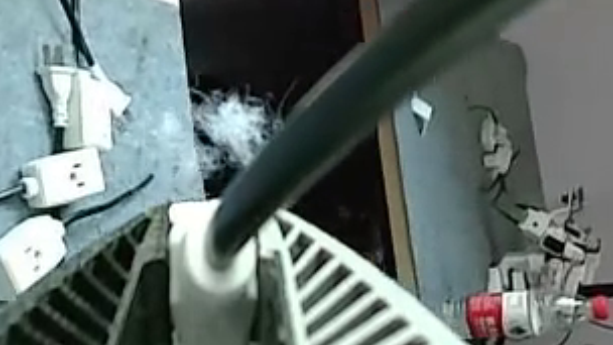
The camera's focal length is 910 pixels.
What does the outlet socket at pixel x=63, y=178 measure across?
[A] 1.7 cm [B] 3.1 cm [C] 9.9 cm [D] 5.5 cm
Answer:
B
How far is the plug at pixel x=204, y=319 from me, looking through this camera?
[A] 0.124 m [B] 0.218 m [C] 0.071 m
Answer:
A
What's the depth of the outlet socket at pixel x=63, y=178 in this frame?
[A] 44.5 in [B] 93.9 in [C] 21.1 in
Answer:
C
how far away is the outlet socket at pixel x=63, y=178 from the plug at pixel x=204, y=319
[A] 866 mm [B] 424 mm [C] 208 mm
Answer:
B
